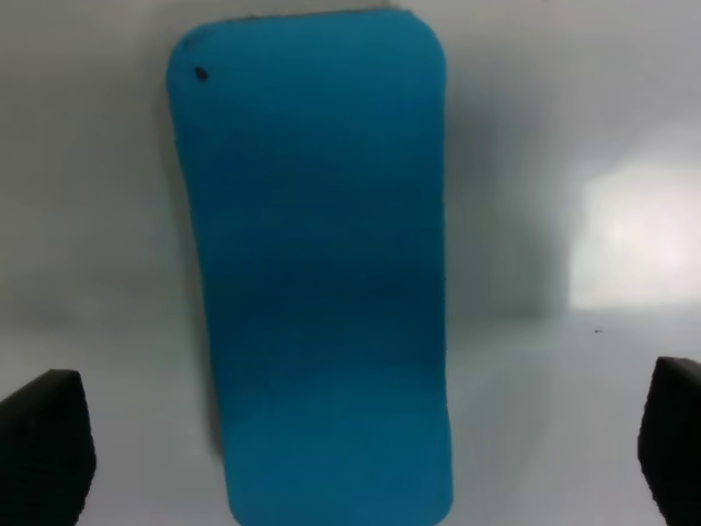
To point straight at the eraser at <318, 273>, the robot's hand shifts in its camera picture up.
